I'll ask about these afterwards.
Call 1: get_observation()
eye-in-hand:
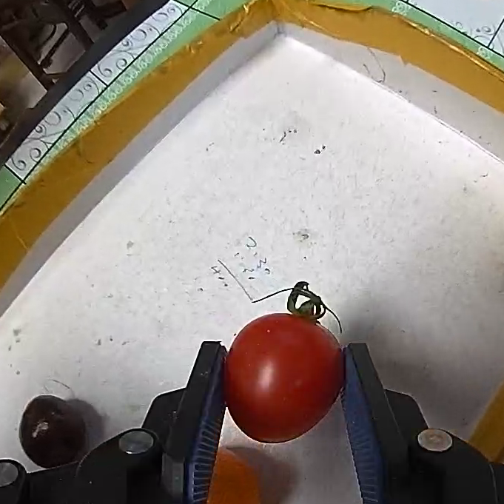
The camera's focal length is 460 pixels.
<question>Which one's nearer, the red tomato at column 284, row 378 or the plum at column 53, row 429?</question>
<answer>red tomato</answer>
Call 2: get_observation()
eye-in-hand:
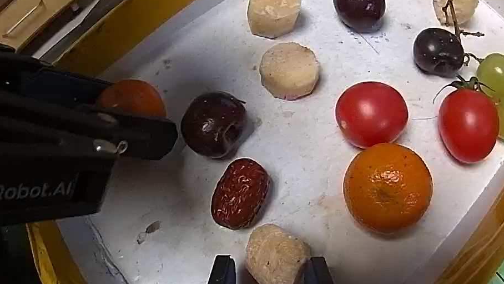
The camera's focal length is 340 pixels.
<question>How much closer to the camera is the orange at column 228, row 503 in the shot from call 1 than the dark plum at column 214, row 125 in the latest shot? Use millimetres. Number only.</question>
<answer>22</answer>
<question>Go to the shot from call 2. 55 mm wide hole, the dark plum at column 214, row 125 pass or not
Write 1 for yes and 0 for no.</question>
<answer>1</answer>
